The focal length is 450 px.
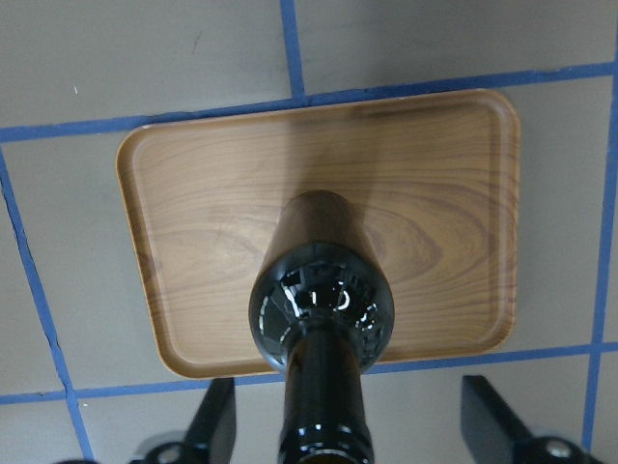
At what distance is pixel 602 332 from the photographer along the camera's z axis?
1.306 ft

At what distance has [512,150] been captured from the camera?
0.35 metres

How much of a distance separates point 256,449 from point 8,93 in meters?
0.38

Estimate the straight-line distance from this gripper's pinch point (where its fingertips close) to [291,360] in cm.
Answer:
2.5

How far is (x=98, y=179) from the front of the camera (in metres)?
0.36

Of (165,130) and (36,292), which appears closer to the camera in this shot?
(165,130)

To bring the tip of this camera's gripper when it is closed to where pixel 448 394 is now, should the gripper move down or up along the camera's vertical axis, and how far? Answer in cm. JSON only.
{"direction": "down", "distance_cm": 9.4}

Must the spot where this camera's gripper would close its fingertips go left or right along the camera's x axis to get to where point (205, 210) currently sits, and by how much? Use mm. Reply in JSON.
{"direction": "left", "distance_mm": 100}

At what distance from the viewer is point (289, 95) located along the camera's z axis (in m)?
0.34

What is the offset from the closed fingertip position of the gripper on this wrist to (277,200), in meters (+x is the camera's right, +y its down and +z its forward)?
(-0.041, -0.083, 0.201)

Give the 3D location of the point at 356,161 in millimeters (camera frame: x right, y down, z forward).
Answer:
(34, -55, 353)

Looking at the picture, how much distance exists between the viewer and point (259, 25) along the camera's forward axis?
1.068 ft

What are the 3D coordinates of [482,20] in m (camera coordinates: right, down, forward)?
(0.123, -0.153, 0.325)

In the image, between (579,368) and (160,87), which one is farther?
(579,368)

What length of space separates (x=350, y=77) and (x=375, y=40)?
0.104 ft

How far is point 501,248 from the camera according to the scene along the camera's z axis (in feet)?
1.22

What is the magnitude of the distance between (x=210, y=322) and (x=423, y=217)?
0.20 m

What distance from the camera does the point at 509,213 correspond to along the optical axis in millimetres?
364

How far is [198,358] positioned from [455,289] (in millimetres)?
236

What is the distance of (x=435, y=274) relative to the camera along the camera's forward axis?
380 millimetres

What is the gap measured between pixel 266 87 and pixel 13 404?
1.242ft

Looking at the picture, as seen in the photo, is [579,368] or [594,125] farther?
[579,368]

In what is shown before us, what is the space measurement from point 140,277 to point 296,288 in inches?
8.72

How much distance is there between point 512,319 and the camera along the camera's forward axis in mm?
386

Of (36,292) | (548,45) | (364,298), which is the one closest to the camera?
(364,298)

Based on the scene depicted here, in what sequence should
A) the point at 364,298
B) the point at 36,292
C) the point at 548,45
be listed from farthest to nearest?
the point at 36,292 → the point at 548,45 → the point at 364,298

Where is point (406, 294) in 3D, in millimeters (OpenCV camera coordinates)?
(80, 54, 385)
